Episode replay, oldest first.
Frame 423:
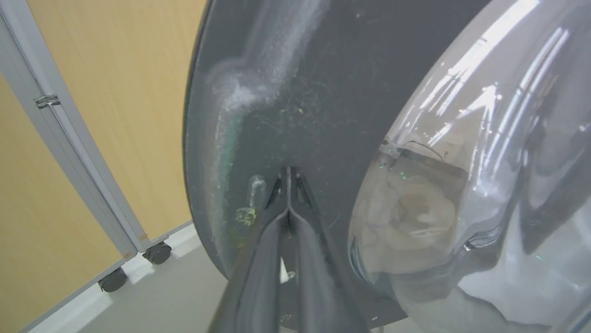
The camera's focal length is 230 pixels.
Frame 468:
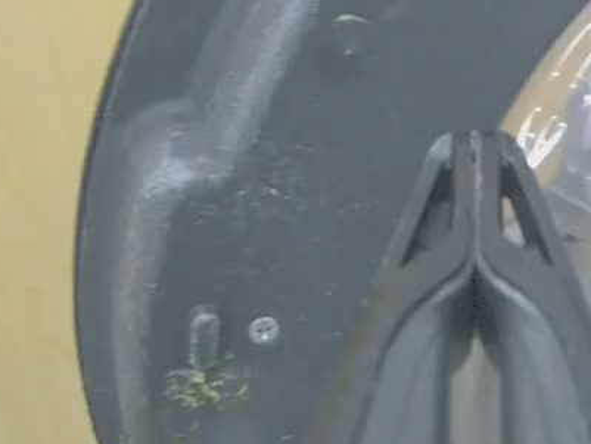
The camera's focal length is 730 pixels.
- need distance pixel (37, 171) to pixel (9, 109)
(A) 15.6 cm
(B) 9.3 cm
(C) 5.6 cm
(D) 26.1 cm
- (C)
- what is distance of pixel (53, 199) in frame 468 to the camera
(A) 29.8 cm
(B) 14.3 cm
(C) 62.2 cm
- (C)
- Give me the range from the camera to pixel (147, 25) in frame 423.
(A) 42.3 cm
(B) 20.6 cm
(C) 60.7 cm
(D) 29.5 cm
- (A)
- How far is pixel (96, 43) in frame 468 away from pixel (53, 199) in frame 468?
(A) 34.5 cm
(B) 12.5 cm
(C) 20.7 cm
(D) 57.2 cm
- (B)
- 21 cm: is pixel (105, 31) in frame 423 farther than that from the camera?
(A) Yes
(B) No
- (A)
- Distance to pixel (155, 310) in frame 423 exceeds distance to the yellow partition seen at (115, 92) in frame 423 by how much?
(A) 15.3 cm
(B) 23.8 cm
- (A)
